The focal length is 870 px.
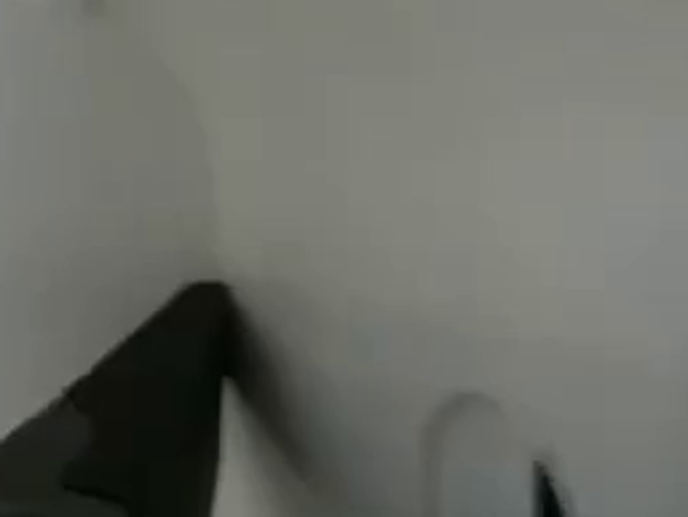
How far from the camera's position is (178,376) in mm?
79

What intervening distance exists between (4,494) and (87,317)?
3.05 inches

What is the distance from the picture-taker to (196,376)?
8.3 cm

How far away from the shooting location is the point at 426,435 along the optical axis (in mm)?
94

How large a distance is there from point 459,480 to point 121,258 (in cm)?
6.9

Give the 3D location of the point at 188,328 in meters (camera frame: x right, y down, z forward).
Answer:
(-0.017, 0.007, 0.091)

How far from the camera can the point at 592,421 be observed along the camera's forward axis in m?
0.071

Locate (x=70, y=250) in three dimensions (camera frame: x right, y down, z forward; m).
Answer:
(-0.043, -0.001, 0.132)

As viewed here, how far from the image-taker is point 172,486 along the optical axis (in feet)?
0.240

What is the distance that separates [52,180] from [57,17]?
0.083ft

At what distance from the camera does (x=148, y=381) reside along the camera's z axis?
7.7cm

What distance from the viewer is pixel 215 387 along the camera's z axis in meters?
0.092

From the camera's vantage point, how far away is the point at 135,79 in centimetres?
13.1

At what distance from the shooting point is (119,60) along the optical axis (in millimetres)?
130

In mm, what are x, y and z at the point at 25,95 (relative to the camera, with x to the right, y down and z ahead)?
(-49, -25, 127)

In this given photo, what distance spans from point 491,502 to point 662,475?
0.061 feet
